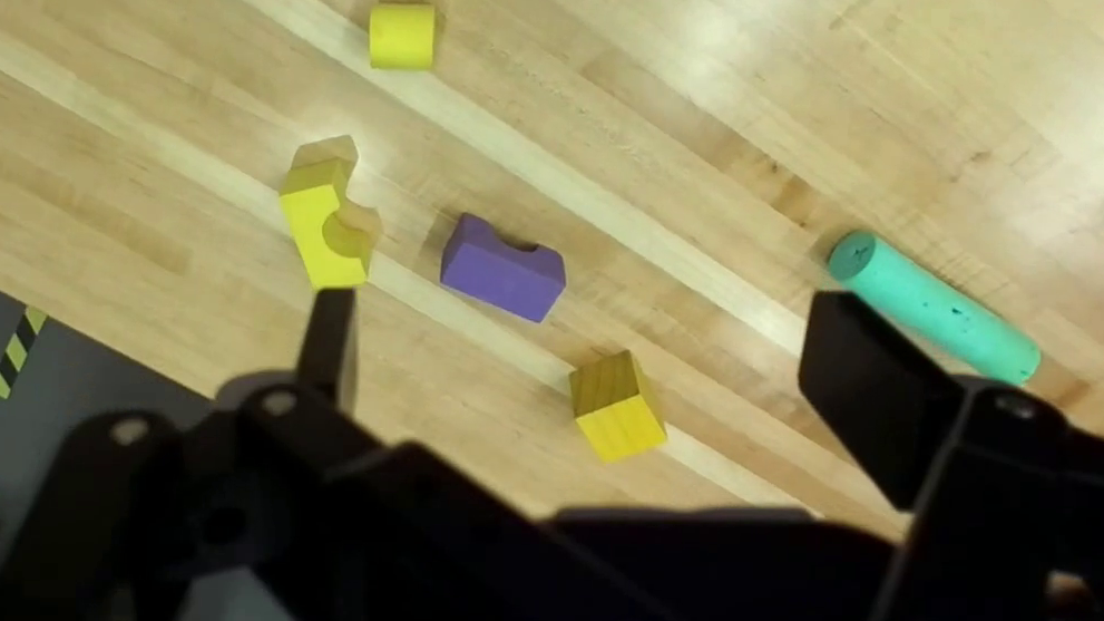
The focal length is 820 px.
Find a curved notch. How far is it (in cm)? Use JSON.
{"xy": [502, 270], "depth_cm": 53.1}
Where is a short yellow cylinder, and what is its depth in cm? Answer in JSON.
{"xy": [401, 37], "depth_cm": 45.8}
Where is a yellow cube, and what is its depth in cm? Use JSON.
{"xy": [617, 409], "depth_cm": 57.5}
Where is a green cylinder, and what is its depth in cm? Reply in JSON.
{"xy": [945, 311], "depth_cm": 54.3}
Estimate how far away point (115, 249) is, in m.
0.584
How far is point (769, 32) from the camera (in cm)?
48.6
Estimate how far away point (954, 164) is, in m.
0.522
